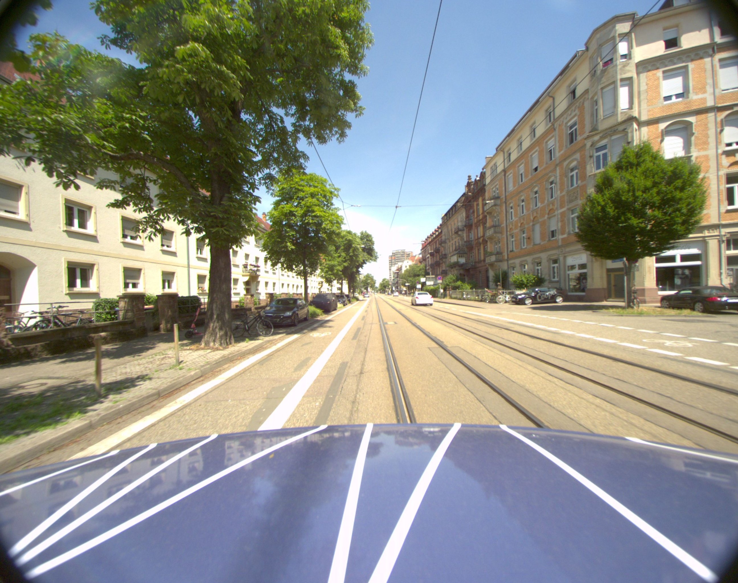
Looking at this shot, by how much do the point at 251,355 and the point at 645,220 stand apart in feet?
63.0

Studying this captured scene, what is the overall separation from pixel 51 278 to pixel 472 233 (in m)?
47.8

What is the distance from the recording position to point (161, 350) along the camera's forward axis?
7.68 meters

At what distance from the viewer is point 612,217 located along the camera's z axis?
13654mm

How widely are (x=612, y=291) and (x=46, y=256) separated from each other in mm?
33987

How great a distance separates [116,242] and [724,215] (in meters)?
37.3

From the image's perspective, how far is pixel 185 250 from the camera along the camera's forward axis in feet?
66.2

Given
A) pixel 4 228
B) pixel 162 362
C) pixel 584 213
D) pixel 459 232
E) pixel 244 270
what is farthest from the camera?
pixel 459 232

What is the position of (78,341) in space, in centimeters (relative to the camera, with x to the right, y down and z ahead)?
(-848, 137, 752)

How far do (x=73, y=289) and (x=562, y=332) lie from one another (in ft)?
73.2

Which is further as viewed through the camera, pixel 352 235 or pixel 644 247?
pixel 352 235

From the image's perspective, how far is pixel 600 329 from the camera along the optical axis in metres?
9.33

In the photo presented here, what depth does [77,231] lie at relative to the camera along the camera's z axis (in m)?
13.0

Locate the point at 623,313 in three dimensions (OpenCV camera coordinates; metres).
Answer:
(12.94, 0.97, 13.26)

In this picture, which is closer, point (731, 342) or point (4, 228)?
point (731, 342)

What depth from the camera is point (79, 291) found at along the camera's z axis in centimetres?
1304

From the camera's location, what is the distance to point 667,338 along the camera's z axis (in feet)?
24.7

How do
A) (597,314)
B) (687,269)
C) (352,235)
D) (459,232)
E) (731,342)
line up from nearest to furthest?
(731,342) → (597,314) → (687,269) → (352,235) → (459,232)

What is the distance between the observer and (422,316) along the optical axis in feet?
51.3

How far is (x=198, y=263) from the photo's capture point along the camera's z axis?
21.6 m

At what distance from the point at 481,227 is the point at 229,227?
41.4 metres

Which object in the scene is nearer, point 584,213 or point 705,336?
point 705,336

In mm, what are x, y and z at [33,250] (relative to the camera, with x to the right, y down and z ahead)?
(-14544, -1886, 11174)
